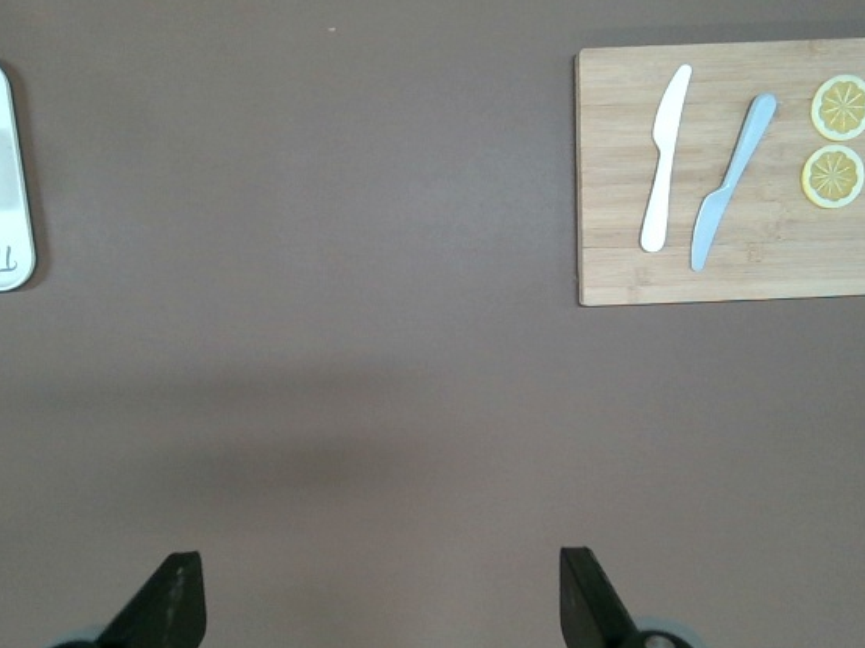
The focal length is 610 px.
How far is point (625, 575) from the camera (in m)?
0.62
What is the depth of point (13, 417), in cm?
59.9
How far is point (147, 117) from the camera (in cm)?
57.0
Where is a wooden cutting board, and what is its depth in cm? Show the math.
Position in the image: (781, 247)
Opposite edges: (744, 42), (753, 298)
Apparent size = sqrt((753 - 744)^2 + (298 - 42)^2) = 256 px
True size ≈ 23.8 cm
Depth = focal length * true size / apparent size = 610 * 23.8 / 256 = 56.7 cm
